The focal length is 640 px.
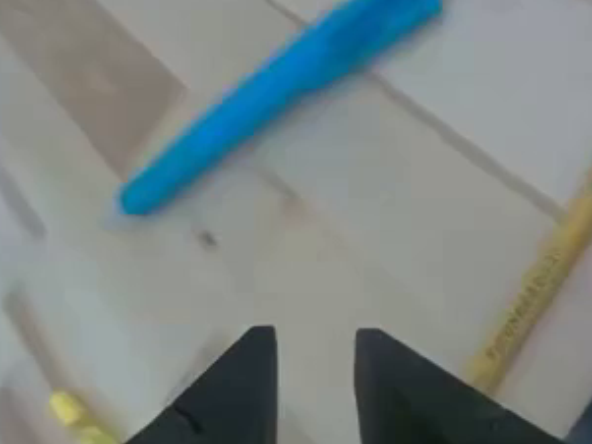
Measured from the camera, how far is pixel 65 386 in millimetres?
257

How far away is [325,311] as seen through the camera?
0.646 feet

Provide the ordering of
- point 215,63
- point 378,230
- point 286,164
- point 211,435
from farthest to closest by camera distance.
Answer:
point 215,63 → point 286,164 → point 378,230 → point 211,435

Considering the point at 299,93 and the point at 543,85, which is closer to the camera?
the point at 543,85

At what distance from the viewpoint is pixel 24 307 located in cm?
27.8

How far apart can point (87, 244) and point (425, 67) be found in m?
0.152

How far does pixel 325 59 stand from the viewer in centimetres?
19.8

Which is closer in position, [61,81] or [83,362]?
[83,362]

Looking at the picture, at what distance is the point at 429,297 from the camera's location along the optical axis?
180 millimetres

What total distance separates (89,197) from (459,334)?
0.536ft

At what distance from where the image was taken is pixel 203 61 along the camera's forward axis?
23.8 cm

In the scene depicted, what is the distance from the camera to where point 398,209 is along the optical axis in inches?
7.42

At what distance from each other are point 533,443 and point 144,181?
0.614 ft

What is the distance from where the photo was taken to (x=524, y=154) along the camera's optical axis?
0.172m

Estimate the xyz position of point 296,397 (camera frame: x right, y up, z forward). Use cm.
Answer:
(0.0, -5.5, 19.8)

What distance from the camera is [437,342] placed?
6.97 inches

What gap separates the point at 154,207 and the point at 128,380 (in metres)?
0.066

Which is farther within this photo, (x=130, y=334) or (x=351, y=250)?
(x=130, y=334)

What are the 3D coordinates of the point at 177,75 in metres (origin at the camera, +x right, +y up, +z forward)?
(-0.045, 0.056, 0.245)

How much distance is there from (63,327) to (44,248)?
0.038m

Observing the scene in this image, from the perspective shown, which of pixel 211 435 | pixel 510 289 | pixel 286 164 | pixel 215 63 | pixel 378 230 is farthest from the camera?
pixel 215 63

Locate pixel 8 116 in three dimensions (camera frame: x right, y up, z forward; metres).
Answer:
(-0.140, 0.051, 0.304)

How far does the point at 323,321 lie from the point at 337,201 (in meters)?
0.037
